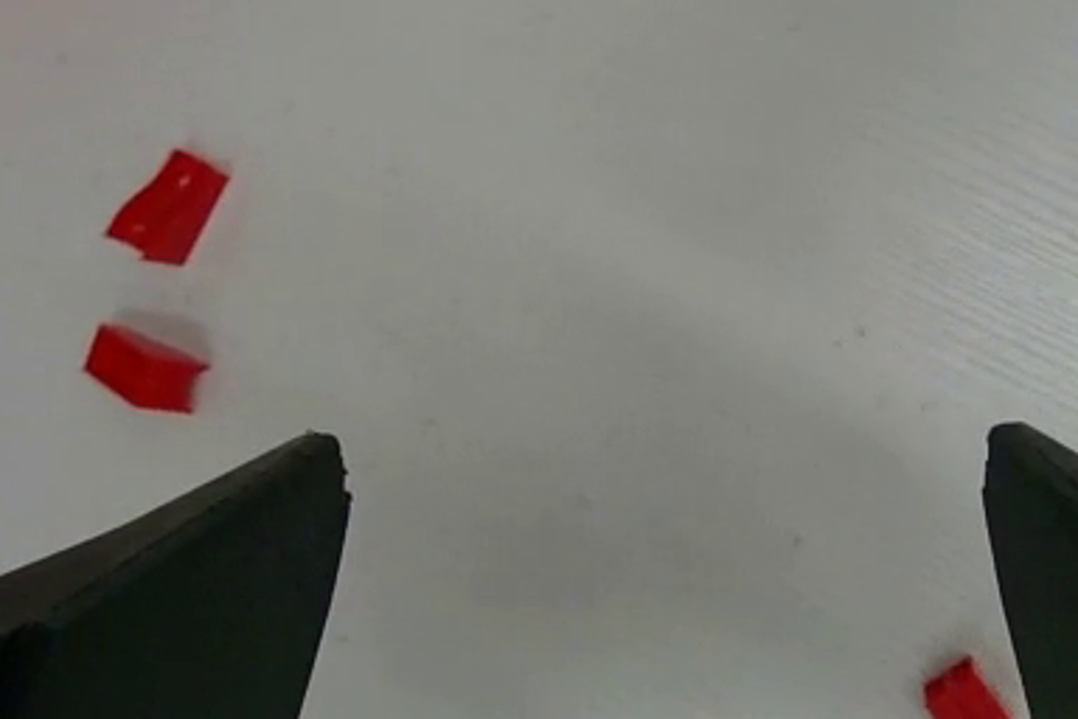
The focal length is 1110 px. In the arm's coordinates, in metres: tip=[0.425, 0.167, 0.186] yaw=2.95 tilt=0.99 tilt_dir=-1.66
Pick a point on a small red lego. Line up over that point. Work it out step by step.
Small red lego: pixel (972, 717)
Where the gripper would land: (781, 443)
Offset right in the picture ≈ 0.047 m
Offset up in the picture ≈ -0.069 m
Picture right, in the arm's axes = (cos(yaw), sin(yaw)) = (cos(2.95), sin(2.95)) = (-0.982, 0.190)
Picture up, in the arm's axes = (-sin(yaw), cos(yaw)) = (-0.190, -0.982)
Move = offset right × picture right + offset up × picture up = 0.047 × (-0.982, 0.190) + (-0.069) × (-0.190, -0.982) = (-0.033, 0.077) m
Target = tip + move = (0.425, 0.167) + (-0.033, 0.077) = (0.392, 0.244) m
Distance to move = √((-0.033)² + 0.077²) = 0.084 m
Lined up to begin with (within 0.02 m)? 0.084 ≥ 0.02, so no
